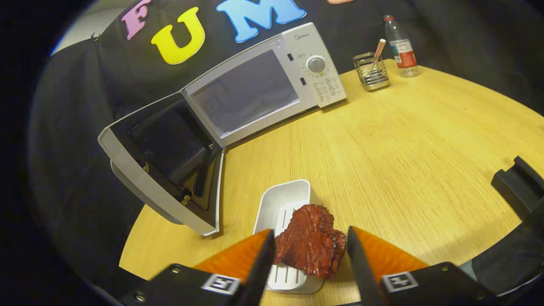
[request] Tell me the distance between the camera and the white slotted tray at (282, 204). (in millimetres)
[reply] about 264 mm
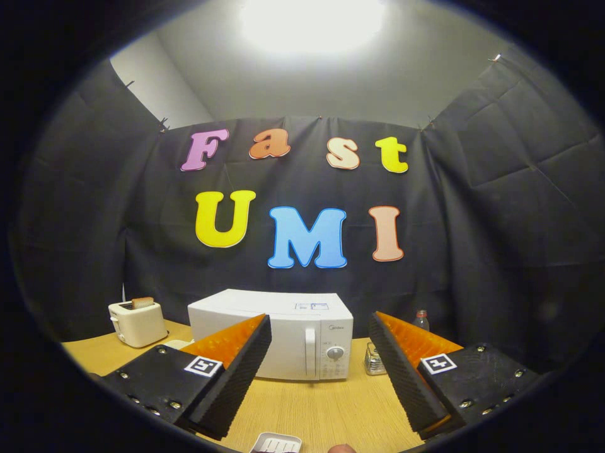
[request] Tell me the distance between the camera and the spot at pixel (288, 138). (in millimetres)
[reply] about 1075 mm
